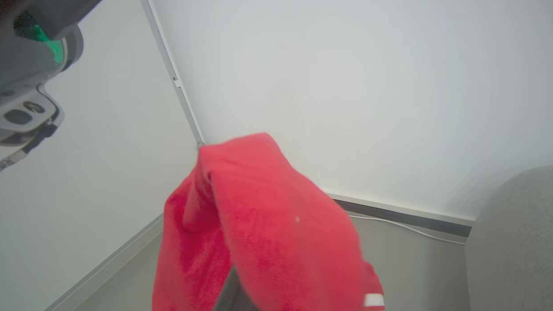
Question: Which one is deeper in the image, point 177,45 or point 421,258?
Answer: point 177,45

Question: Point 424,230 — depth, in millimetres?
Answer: 668

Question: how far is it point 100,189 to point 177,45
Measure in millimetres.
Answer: 553

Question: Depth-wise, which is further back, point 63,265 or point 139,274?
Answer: point 139,274

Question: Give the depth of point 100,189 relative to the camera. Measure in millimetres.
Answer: 675

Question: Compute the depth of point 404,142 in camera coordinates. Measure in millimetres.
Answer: 588

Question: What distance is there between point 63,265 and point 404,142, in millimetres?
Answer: 1040

